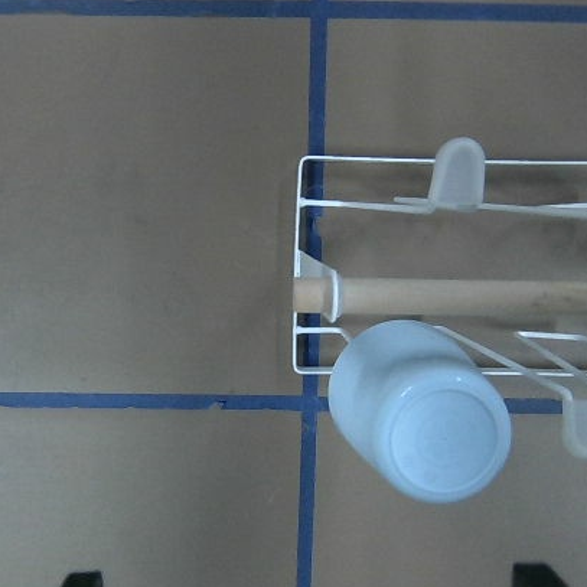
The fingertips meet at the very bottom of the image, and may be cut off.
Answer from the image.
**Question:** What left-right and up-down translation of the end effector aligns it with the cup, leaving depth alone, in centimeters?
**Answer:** right 5.1 cm; up 2.1 cm

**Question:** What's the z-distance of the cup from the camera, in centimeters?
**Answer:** approx. 27.0 cm

